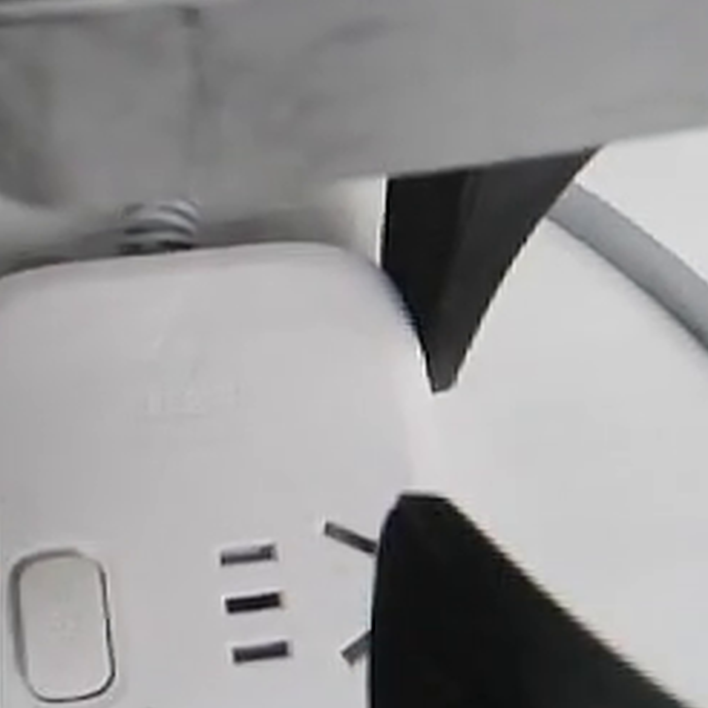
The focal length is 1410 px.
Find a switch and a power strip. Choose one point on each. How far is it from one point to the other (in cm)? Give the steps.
Switch: at (64, 625), depth ≈ 18.6 cm
Power strip: at (185, 433), depth ≈ 19.5 cm
Gap in the image plane ≈ 2.9 cm
Depth gap = 19.5 − 18.6 = 0.9 cm
Total distance = √(gap in the image plane² + depth gap²) = √(2.9² + 0.9²) = 3.0 cm
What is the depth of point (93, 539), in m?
0.190
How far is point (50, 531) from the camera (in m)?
0.190
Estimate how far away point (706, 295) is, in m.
0.235
